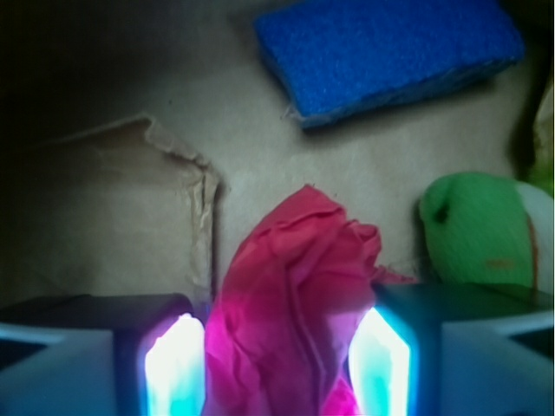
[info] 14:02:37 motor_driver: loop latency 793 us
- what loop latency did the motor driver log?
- 793 us
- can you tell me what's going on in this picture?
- a gripper is reaching around some crumpled reddish-pink material, with a blue block, a green and white object and some cardboard nearby.
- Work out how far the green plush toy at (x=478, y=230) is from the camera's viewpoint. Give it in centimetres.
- around 6.5 cm
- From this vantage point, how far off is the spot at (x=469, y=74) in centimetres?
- around 7.6 cm
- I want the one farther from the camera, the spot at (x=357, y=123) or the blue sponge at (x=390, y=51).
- the spot at (x=357, y=123)
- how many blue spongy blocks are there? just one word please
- one
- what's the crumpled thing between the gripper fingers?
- it looks like a crumpled piece of pink or red cloth.
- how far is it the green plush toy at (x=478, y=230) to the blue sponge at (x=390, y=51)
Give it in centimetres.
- around 4.8 cm
